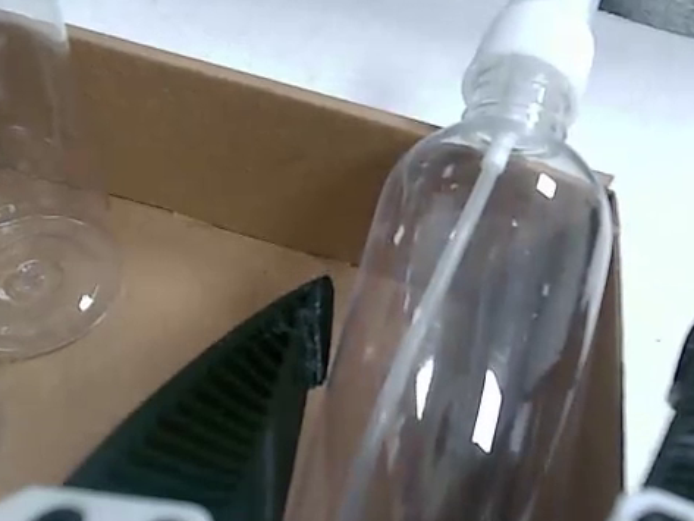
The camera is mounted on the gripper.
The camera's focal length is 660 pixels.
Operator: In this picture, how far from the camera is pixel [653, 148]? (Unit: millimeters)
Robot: 234 mm
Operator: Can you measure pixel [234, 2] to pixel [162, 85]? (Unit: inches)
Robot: 4.5 in
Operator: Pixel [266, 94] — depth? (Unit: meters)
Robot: 0.159 m
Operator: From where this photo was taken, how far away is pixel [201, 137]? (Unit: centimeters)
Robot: 17.8 cm
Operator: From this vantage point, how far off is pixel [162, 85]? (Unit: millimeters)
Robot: 167 mm
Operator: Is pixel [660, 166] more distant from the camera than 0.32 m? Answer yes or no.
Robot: No
